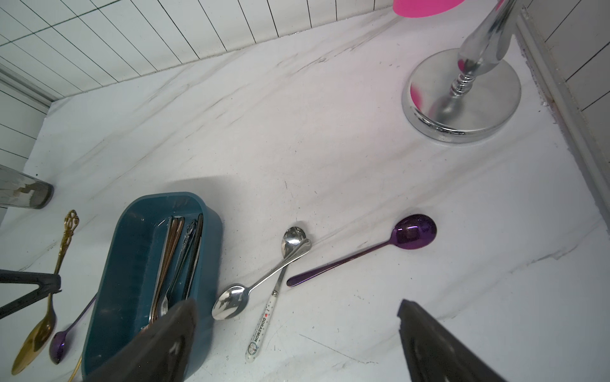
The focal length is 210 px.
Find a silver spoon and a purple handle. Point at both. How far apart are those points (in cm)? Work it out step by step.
Silver spoon: at (232, 303), depth ~ 29.8 cm
Purple handle: at (301, 277), depth ~ 30.4 cm
Offset across the image ~ 10.3 cm
Depth offset = 30.4 - 29.8 = 0.6 cm
Straight-line distance = sqrt(offset across the image**2 + depth offset**2) = sqrt(10.3**2 + 0.6**2) = 10.3 cm
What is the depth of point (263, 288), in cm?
31.4
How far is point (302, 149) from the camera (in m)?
0.370
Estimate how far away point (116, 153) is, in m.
0.490
